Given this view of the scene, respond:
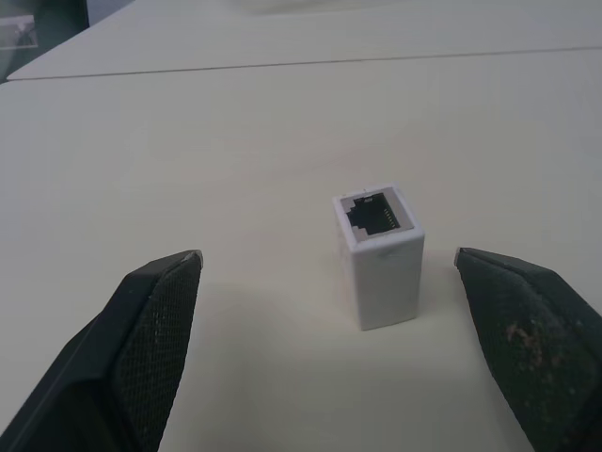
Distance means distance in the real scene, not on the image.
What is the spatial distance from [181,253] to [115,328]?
0.036 meters

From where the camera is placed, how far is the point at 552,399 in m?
0.062

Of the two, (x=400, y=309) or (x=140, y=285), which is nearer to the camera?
(x=140, y=285)

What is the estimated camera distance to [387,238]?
0.090 m

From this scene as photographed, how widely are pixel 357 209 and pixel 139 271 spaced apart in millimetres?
55

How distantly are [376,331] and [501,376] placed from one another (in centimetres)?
3.6

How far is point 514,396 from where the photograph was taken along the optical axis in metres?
0.073

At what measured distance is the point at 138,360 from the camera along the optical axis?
2.48 inches

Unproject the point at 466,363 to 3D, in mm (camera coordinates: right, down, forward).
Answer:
(43, 35, 96)

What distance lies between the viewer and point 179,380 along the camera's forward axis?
0.081 meters

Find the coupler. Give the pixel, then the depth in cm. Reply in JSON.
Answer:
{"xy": [379, 257], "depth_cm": 9.2}

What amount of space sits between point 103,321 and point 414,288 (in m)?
0.074

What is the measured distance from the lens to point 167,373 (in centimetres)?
7.5

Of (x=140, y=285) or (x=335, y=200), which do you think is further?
(x=335, y=200)

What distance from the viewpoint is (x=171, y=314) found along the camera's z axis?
0.254 feet

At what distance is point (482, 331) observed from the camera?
86 millimetres

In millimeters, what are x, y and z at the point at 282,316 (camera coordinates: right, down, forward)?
(-5, 27, 111)
